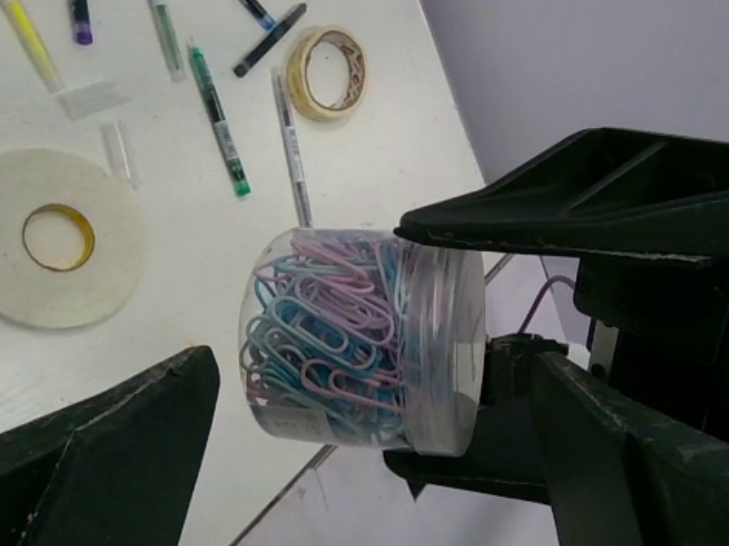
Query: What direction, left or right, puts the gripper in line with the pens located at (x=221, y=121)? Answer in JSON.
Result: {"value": "left"}
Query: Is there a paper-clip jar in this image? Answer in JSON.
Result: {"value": true}
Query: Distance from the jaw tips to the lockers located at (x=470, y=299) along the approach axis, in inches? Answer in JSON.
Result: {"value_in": null}
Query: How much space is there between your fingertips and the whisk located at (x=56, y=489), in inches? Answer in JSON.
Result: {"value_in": null}
